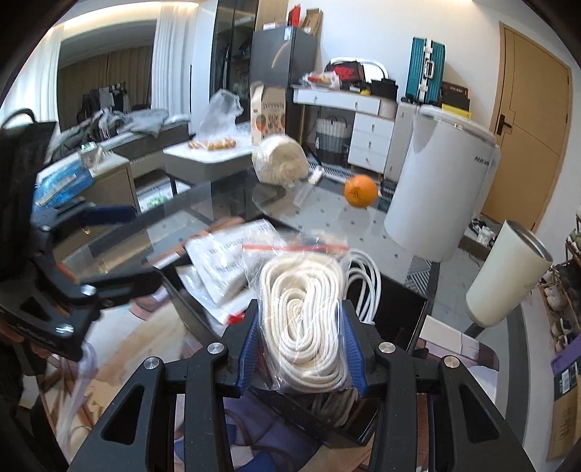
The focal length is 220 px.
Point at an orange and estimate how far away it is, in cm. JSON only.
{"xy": [360, 192], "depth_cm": 38.2}
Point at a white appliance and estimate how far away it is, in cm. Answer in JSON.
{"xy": [450, 154], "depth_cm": 22.4}
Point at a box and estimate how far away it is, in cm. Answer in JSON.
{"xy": [267, 100], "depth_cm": 95.9}
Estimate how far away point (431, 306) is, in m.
0.238
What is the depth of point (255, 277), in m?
0.143
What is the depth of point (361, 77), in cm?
159.2
